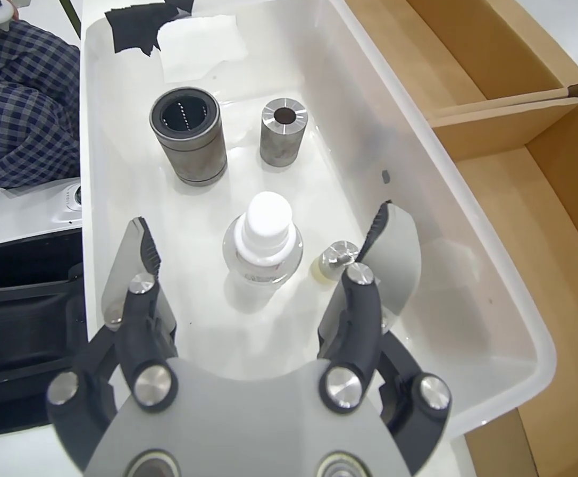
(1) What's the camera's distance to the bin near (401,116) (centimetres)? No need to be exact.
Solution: Around 16 centimetres.
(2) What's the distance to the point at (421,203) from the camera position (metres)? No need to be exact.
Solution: About 0.16 metres.
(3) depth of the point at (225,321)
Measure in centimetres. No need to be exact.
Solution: The camera is 20 centimetres from the point at (225,321).
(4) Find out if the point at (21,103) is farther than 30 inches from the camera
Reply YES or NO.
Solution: NO
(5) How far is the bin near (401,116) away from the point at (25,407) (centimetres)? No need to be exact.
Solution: Roughly 67 centimetres in a straight line.
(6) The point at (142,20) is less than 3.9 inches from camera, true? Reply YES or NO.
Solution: NO
